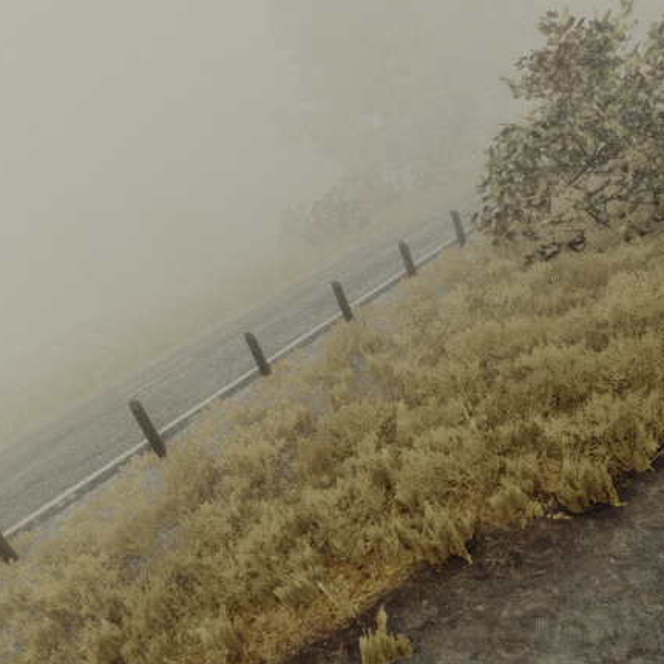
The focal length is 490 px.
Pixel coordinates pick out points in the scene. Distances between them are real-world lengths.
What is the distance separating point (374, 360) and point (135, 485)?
4187 millimetres

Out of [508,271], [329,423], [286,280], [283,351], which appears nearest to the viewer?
[329,423]

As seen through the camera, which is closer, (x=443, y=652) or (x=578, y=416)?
(x=443, y=652)

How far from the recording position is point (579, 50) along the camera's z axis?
27.3ft

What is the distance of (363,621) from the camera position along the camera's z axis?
3.62 meters

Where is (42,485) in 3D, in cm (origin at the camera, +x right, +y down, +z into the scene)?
(-515, 275, 809)

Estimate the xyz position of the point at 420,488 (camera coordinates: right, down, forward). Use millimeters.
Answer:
(812, 1485, 4568)

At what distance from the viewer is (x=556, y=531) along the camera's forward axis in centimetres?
387

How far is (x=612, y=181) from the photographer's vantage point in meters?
9.98

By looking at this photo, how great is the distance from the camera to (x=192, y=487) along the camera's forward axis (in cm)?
553

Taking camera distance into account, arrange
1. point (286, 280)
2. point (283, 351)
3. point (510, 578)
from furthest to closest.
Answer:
point (286, 280), point (283, 351), point (510, 578)

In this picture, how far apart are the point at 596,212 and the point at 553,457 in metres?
6.49

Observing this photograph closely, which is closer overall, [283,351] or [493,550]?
[493,550]

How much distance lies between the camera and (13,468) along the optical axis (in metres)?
9.64

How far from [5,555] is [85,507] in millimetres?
1220

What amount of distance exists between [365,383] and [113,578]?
451cm

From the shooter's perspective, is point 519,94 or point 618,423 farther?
point 519,94

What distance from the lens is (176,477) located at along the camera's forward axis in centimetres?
562

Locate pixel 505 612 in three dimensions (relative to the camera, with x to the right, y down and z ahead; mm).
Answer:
(1191, 1954, 3351)

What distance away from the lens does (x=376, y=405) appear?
20.9 feet
